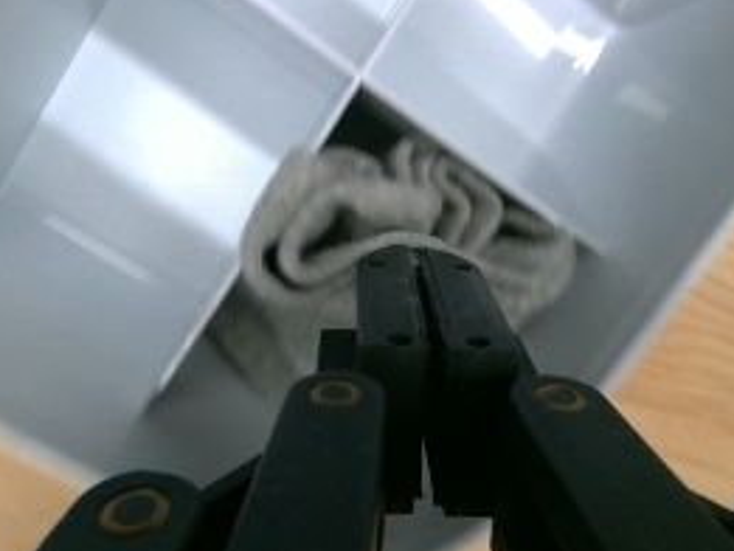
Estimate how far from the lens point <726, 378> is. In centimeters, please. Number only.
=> 19.5
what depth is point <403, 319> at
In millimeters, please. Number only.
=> 82
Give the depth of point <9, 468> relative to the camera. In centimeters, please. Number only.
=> 17.7
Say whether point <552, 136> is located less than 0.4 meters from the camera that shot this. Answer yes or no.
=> Yes.
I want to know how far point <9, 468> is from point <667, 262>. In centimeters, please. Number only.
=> 18.1
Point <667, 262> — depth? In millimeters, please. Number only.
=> 105
